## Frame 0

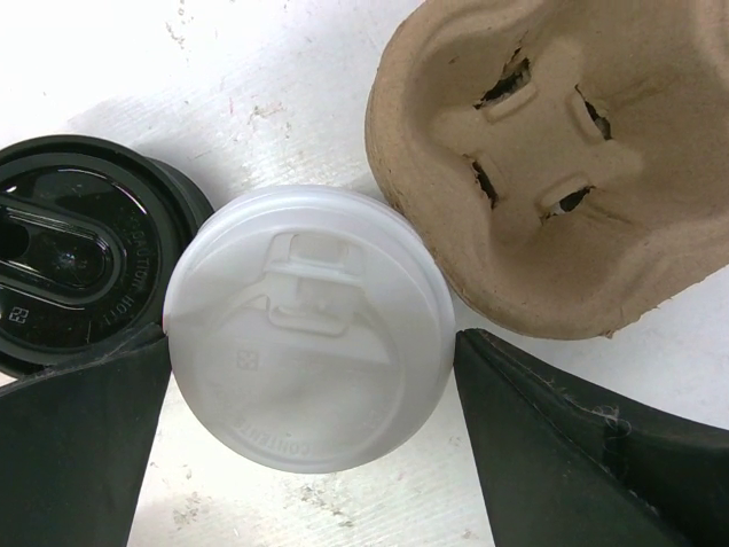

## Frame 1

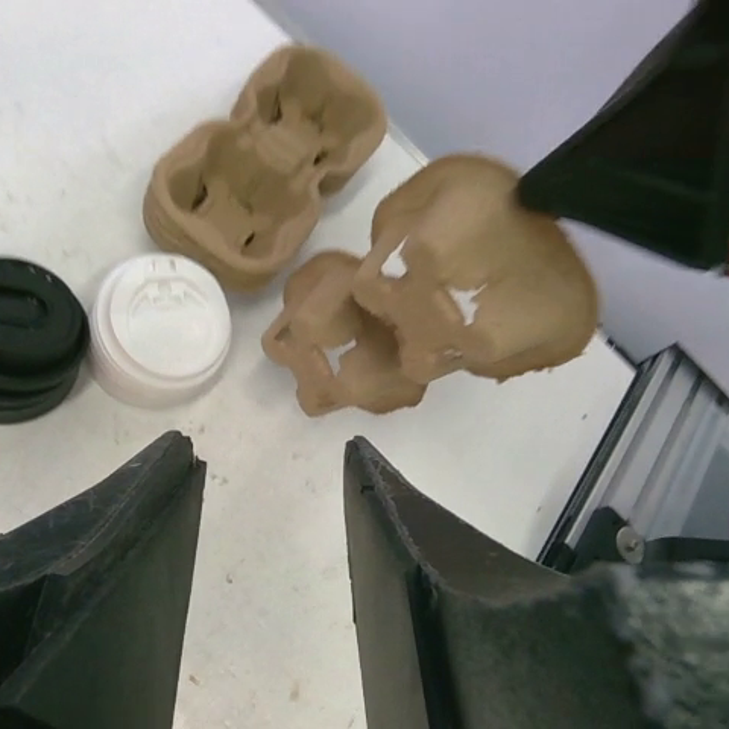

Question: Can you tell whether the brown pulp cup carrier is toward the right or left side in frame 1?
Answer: left

